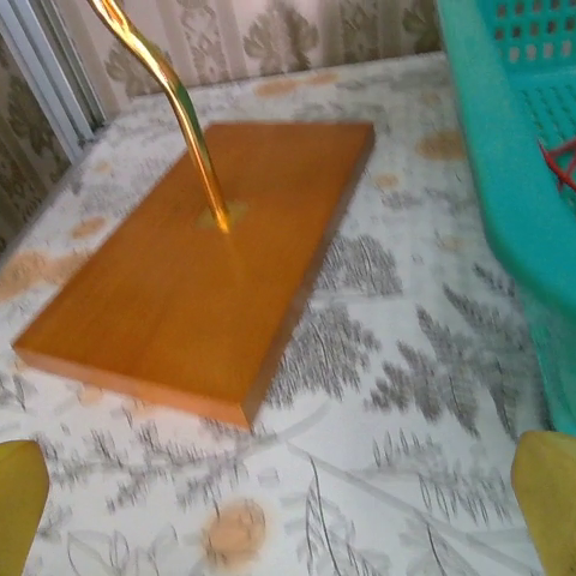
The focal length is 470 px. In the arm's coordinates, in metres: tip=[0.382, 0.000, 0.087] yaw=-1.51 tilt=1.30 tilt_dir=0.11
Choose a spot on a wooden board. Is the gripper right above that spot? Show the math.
Wooden board: at (178, 317)
Spot straight below the gripper: (320, 574)
Error right in the image: about -0.052 m
Error up in the image: about 0.097 m
Image right, in the arm's axes = (cos(yaw), sin(yaw)) = (cos(-1.51), sin(-1.51)) = (0.061, -0.998)
Image up, in the arm's axes = (-sin(yaw), cos(yaw)) = (0.998, 0.061)
Move = error right * image right + error up * image up = -0.052 * (0.061, -0.998) + 0.097 * (0.998, 0.061) = (0.094, 0.058) m
New position = tip + move = (0.382, 0.000) + (0.094, 0.058) = (0.476, 0.058) m
Length of the move = sqrt(0.094^2 + 0.058^2) = 0.110 m
Lined up (within 0.02 m)? 0.110 >= 0.02, so no
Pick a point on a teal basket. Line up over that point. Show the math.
Teal basket: at (541, 66)
Spot straight below the gripper: (320, 574)
Error right in the image: about 0.179 m
Error up in the image: about 0.287 m
Image right, in the arm's axes = (cos(yaw), sin(yaw)) = (cos(-1.51), sin(-1.51)) = (0.061, -0.998)
Image up, in the arm's axes = (-sin(yaw), cos(yaw)) = (0.998, 0.061)
Move = error right * image right + error up * image up = 0.179 * (0.061, -0.998) + 0.287 * (0.998, 0.061) = (0.297, -0.161) m
New position = tip + move = (0.382, 0.000) + (0.297, -0.161) = (0.679, -0.161) m
Length of the move = sqrt(0.297^2 + (-0.161)^2) = 0.338 m
Lined up already (within 0.02 m)? 0.338 >= 0.02, so no
